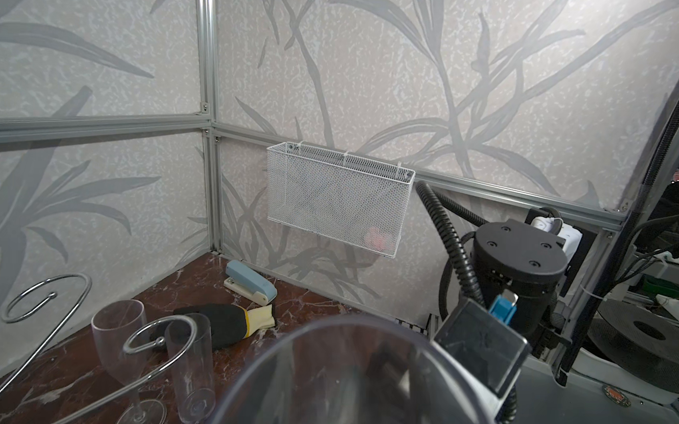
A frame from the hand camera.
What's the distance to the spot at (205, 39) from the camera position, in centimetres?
about 72 centimetres
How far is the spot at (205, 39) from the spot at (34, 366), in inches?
about 29 inches
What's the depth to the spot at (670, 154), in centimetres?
about 45 centimetres
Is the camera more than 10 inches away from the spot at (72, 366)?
yes
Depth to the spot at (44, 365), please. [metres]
about 0.52 metres
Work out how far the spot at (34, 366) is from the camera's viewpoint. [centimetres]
about 51 centimetres
